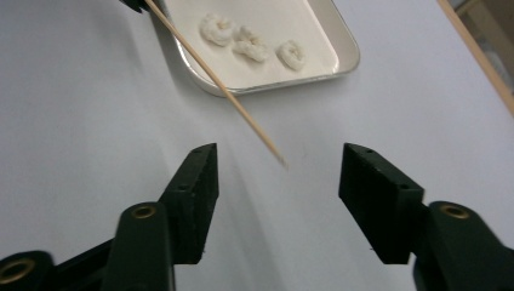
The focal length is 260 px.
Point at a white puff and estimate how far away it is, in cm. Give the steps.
Location: (216, 26)
Edge pixels: (200, 24), (232, 35)
Size in the image = √((232 − 200)² + (35 − 24)²) = 34 px
True size ≈ 2.4 cm
Distance from the camera = focal length × true size / size in the image = 260 × 2.4 / 34 = 18.4 cm
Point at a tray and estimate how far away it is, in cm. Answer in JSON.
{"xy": [306, 21], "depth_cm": 23.6}
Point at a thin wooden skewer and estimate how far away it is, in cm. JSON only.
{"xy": [173, 30], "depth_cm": 15.3}
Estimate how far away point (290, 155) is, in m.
0.179
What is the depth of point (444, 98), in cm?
27.9
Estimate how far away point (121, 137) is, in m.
0.142
